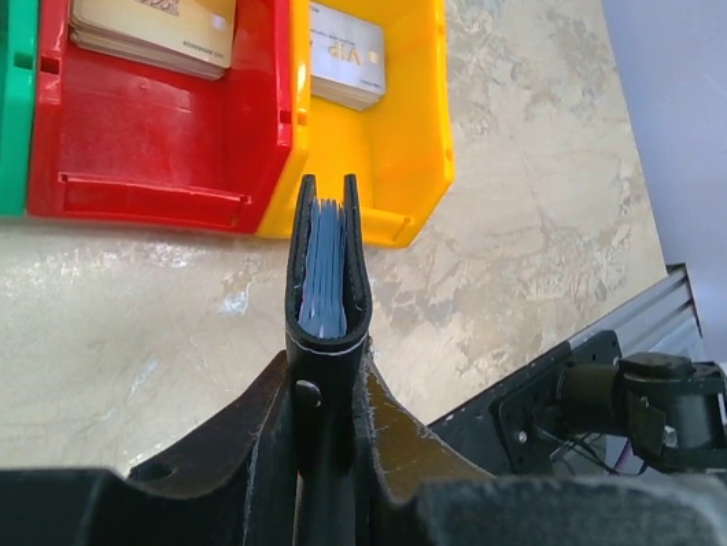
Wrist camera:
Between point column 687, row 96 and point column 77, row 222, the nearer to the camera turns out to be point column 77, row 222.
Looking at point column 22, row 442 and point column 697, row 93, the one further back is point column 697, row 93.
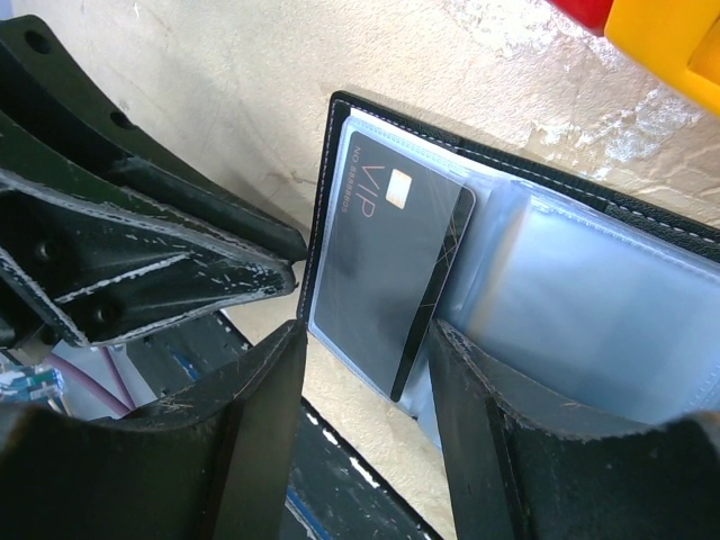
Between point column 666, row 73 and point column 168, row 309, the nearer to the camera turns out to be point column 666, row 73.
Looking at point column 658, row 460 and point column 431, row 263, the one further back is point column 431, row 263.
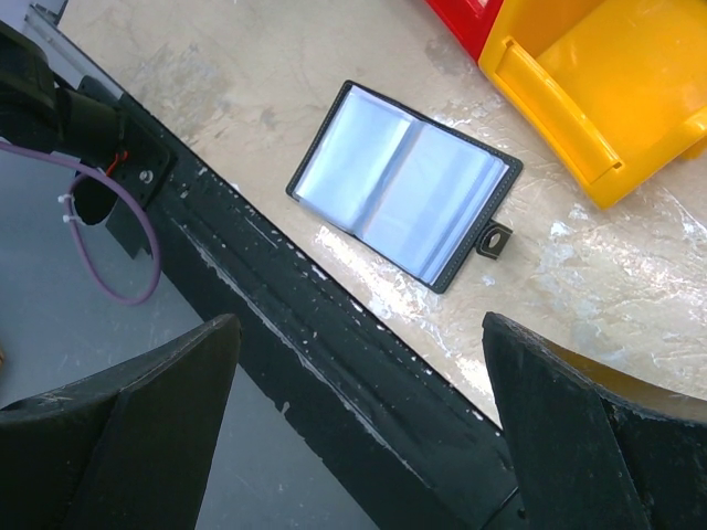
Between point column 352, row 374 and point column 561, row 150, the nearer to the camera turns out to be point column 561, row 150.
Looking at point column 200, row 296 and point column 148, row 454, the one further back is point column 200, row 296.
